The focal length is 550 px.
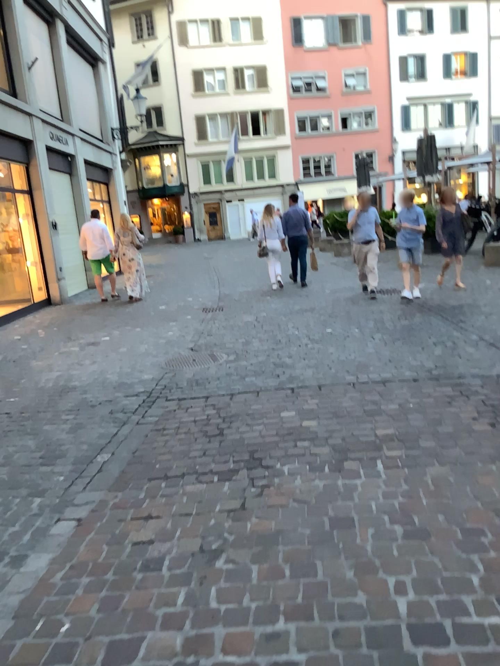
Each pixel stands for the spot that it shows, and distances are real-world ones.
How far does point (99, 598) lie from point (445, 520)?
4.60 ft

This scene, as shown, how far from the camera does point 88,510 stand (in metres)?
2.76

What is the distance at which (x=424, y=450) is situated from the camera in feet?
9.63

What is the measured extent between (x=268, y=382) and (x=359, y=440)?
55.5 inches

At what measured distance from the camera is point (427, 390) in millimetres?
3879

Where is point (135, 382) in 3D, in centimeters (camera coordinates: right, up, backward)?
(-101, -50, -491)

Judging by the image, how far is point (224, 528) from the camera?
2406 mm

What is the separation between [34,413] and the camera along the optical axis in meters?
4.30

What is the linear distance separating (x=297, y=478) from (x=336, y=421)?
31.2 inches

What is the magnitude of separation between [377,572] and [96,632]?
1002 mm

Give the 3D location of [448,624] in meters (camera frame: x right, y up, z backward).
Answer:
(0.62, -0.93, -1.71)

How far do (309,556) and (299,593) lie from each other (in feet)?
0.69

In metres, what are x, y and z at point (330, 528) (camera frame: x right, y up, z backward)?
(0.34, -0.84, -2.30)

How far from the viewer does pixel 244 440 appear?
3.37m

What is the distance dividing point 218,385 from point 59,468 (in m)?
1.59

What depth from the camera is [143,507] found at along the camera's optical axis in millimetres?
2701

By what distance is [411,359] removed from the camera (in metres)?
4.65

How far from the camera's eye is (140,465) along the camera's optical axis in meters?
3.20
